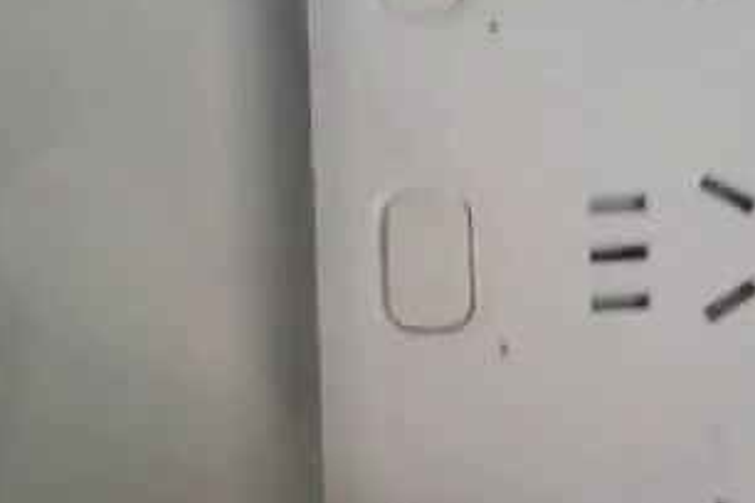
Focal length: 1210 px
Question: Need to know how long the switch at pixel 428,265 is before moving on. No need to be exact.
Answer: about 18 mm

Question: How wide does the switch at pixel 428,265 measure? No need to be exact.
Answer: about 12 mm

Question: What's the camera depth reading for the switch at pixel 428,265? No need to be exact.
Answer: about 157 mm

